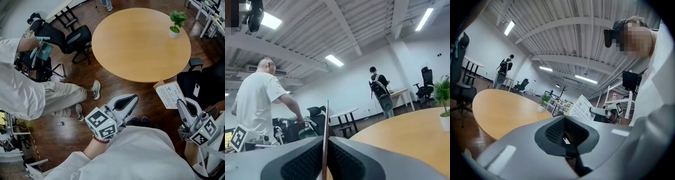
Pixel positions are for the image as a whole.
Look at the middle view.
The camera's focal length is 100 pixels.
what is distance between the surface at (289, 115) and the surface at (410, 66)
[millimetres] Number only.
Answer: 5896
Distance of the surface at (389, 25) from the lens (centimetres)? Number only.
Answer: 312.3
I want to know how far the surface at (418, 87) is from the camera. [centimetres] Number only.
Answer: 295.5
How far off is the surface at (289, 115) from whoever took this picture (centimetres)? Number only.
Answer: 474.8
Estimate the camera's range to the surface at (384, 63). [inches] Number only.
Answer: 154.5
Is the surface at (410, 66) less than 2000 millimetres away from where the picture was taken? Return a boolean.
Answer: False
